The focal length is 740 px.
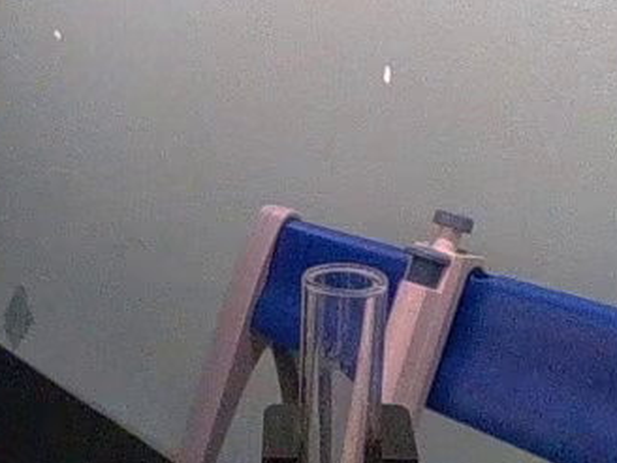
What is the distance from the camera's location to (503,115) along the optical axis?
1.460 ft

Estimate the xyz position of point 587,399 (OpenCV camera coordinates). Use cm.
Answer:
(11.3, 6.8, 30.3)

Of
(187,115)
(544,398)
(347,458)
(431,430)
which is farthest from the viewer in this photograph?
(187,115)

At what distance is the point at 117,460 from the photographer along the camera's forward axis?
66.5cm

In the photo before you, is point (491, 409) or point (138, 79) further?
point (138, 79)

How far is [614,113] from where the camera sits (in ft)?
1.32

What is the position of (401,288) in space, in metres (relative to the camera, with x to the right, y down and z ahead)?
(0.041, 0.025, 0.331)

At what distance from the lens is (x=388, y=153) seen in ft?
1.65

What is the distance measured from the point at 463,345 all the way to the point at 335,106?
0.24m

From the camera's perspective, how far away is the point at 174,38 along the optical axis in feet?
2.11

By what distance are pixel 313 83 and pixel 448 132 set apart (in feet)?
0.40

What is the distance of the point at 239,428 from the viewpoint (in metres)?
0.62

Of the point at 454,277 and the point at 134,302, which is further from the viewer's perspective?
the point at 134,302

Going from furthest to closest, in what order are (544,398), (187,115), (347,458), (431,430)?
(187,115)
(431,430)
(544,398)
(347,458)

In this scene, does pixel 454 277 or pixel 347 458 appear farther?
pixel 454 277

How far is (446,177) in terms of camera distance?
475 mm

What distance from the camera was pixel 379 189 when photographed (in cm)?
51.1

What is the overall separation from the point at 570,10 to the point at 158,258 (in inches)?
16.51

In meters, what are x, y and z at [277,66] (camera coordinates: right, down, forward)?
(-0.024, -0.127, 0.565)

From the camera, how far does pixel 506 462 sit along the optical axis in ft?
1.51

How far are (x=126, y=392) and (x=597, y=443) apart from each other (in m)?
0.52

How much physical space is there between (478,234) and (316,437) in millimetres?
338

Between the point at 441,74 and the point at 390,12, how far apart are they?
5.9 cm
